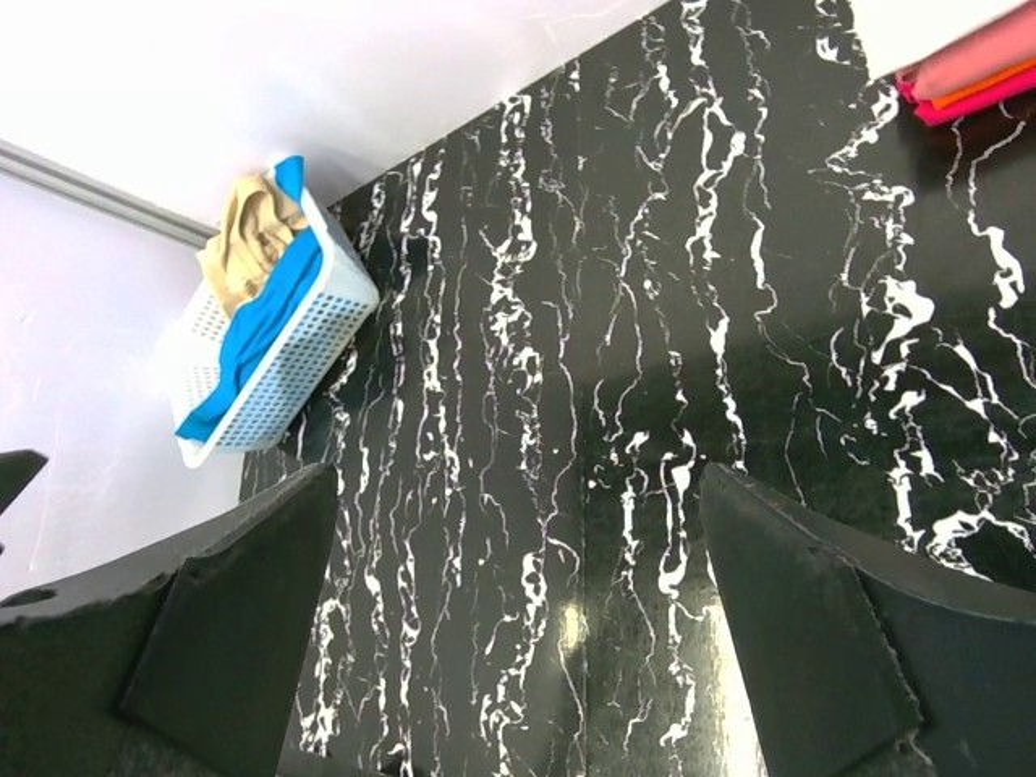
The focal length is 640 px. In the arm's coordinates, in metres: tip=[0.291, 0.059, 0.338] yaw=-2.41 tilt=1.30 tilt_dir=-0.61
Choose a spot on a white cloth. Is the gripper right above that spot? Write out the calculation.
White cloth: at (900, 31)
Spot straight below the gripper: (859, 565)
Offset right in the picture ≈ 0.092 m
Offset up in the picture ≈ 0.285 m
Picture right, in the arm's axes = (cos(yaw), sin(yaw)) = (cos(-2.41), sin(-2.41)) = (-0.744, -0.668)
Picture up, in the arm's axes = (-sin(yaw), cos(yaw)) = (0.668, -0.744)
Move = offset right * picture right + offset up * picture up = 0.092 * (-0.744, -0.668) + 0.285 * (0.668, -0.744) = (0.122, -0.273) m
Goal = tip + move = (0.291, 0.059) + (0.122, -0.273) = (0.413, -0.214) m
Length of the move = sqrt(0.122^2 + (-0.273)^2) = 0.299 m
Lined up (within 0.02 m)? 0.299 >= 0.02, so no
